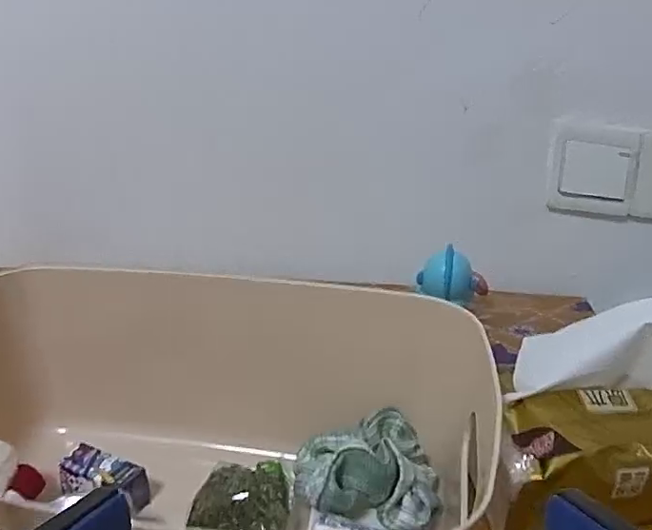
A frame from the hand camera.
From the viewpoint of this photo, the spot at (558,296) is 691 mm away.
From the viewpoint of this photo, the spot at (108,417) is 442 mm away.
From the viewpoint of this photo, the spot at (324,427) is 419 mm away.
